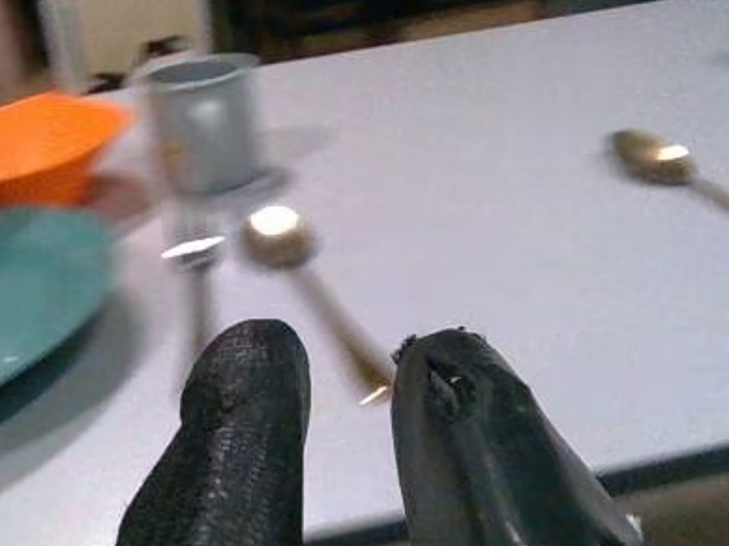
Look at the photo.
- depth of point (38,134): 0.56m
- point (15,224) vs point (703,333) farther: point (15,224)
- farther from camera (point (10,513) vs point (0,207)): point (0,207)
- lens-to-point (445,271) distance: 0.41m
